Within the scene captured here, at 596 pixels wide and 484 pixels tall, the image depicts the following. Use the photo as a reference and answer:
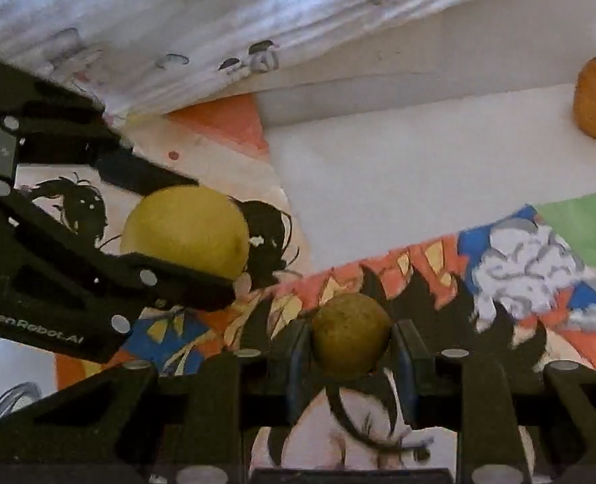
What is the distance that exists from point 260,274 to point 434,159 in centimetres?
13.4

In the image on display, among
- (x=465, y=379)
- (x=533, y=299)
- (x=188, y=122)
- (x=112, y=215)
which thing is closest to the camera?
(x=465, y=379)

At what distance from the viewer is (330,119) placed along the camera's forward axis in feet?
1.11

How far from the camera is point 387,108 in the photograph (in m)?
0.34

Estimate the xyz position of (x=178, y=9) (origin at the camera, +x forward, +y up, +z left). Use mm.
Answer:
(243, 122, 66)

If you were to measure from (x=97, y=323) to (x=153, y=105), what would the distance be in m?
0.18

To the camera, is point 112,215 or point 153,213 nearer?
point 153,213

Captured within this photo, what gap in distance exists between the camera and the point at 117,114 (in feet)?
0.93

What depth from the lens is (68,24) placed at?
0.23m

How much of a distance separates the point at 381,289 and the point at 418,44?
17.4cm

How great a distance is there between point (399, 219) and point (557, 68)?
20.2 centimetres

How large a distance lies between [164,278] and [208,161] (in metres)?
0.14

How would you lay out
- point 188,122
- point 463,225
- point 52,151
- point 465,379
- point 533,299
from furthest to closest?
point 188,122 → point 463,225 → point 533,299 → point 52,151 → point 465,379

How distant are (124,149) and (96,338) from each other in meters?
0.10

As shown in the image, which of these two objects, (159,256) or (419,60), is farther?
(419,60)

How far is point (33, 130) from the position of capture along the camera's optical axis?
182 mm

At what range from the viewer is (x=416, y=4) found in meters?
0.26

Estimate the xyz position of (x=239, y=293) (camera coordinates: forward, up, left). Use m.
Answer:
(0.248, -0.025, 0.029)

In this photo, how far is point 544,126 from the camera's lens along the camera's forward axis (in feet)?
1.06

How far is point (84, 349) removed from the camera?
14.9cm

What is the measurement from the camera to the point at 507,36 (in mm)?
317

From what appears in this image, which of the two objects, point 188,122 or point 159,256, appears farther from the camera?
point 188,122

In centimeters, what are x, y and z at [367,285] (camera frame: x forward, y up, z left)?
(24.2, -2.1, -3.3)
